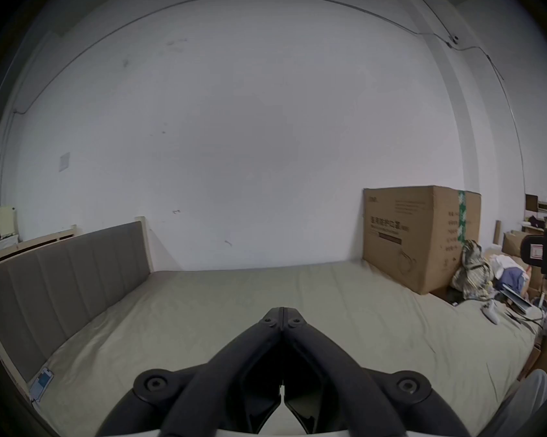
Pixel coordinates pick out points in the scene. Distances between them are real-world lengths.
Q: What's the spatial distance between pixel (348, 260) and pixel (358, 142)?
A: approx. 82.9 centimeters
Q: What's the spatial distance between pixel (367, 217) and pixel (347, 327)?
A: approx. 83.5 centimeters
Q: What's the spatial distance between pixel (365, 283) and pixel (158, 104)?
A: approx. 174.8 centimeters
Q: Need to know the nearer one: pixel (365, 283) or pixel (331, 256).
A: pixel (365, 283)
Q: What depth would a depth sensor at the camera report for pixel (347, 327)?
A: approx. 50.8 centimeters
